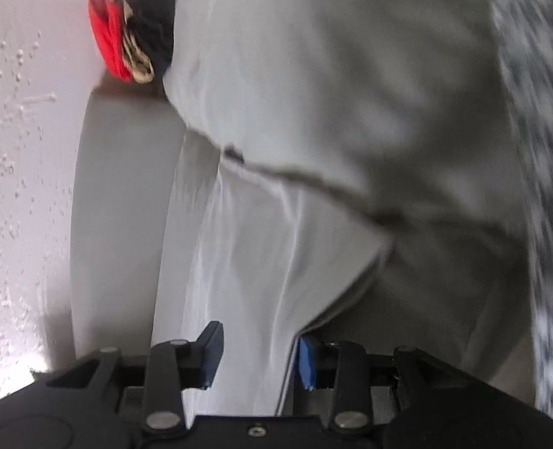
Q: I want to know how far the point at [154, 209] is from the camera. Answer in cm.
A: around 66.3 centimeters
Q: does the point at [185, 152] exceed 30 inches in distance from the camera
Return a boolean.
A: false
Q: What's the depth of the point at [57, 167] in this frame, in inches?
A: around 27.6 inches
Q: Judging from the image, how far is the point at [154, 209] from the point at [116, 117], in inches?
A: around 8.7 inches
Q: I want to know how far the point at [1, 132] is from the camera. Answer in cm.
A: around 59.0 centimeters
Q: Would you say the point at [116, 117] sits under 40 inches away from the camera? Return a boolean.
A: true
